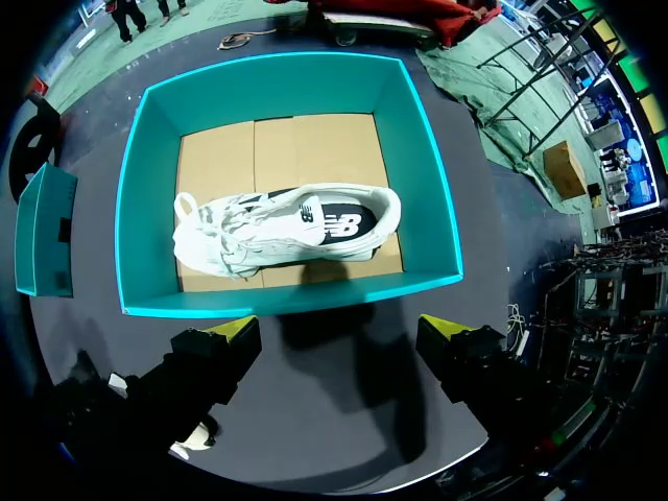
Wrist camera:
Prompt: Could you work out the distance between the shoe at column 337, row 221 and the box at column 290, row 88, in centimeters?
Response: Around 21.2 cm

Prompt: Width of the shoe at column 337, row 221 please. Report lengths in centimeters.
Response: Around 7.5 cm

